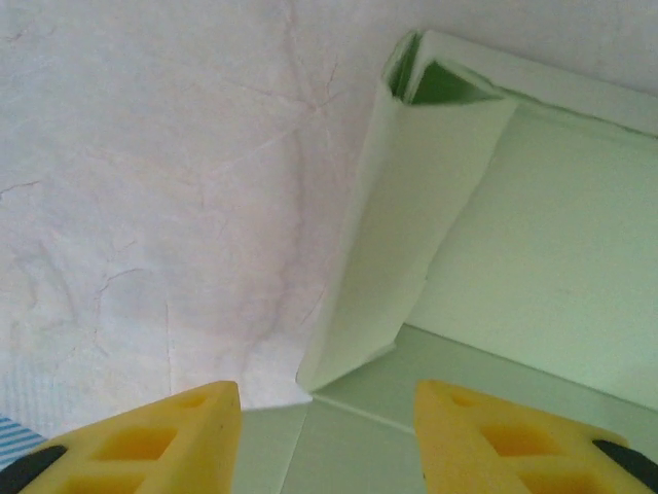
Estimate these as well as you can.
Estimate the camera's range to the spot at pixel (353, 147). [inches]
I'd estimate 4.7 in.
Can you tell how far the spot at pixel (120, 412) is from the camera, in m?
Somewhere near 0.311 m.
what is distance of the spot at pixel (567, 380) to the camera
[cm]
It's 15.5 cm away.
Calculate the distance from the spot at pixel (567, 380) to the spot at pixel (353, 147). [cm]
Straight line: 12.3 cm.
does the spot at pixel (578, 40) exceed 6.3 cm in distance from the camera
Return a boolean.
true
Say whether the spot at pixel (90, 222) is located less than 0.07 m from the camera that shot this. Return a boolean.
false
